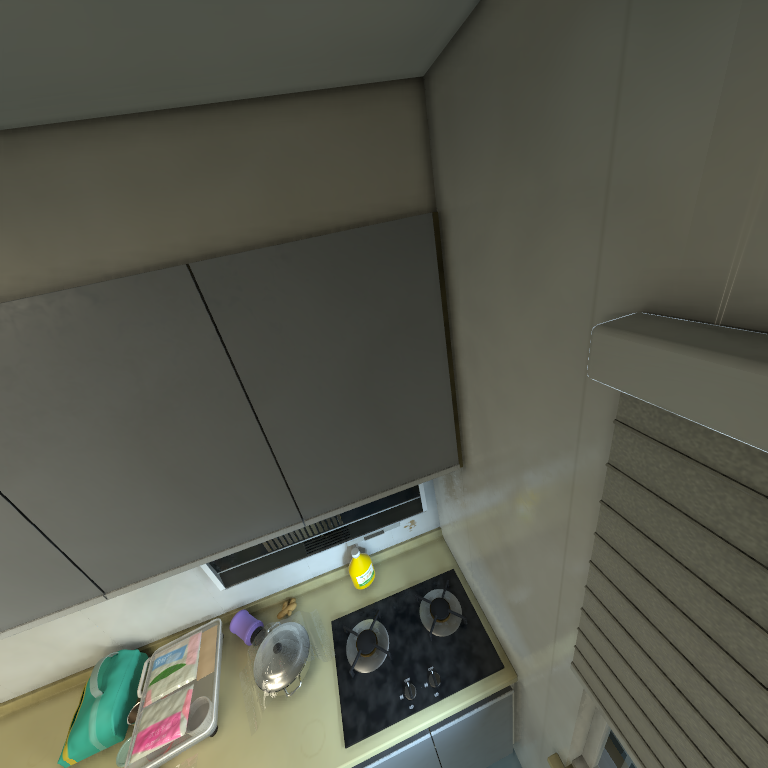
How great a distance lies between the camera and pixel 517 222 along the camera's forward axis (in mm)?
428

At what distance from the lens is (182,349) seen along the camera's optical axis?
22.70 inches

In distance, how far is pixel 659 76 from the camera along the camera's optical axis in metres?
0.239

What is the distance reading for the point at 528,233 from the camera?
41.4cm

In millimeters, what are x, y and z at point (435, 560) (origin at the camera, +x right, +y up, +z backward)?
(242, -829, -1418)

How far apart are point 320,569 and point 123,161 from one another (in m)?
1.531

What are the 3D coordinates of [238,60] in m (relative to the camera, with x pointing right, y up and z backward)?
(-0.189, 0.421, -0.393)

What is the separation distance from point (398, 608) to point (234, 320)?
4.286ft

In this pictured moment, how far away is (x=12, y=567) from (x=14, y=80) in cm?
88.4

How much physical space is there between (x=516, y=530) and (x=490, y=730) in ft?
3.484

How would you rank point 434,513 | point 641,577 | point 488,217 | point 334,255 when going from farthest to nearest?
point 434,513, point 334,255, point 488,217, point 641,577

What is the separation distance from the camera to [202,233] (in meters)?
0.541

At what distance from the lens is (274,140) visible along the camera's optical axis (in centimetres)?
51.9

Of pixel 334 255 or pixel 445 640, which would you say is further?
pixel 445 640

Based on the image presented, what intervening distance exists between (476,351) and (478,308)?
0.098m

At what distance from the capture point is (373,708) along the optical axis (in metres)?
1.009

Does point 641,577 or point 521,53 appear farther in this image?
point 641,577

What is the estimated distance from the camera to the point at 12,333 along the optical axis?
498 mm

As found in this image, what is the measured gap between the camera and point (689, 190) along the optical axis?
0.242 m

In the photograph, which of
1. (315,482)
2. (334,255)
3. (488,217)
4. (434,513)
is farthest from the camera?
(434,513)

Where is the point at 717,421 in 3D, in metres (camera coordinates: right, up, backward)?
(0.241, -0.027, -0.218)

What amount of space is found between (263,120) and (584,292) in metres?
0.570

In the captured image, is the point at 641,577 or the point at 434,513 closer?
the point at 641,577
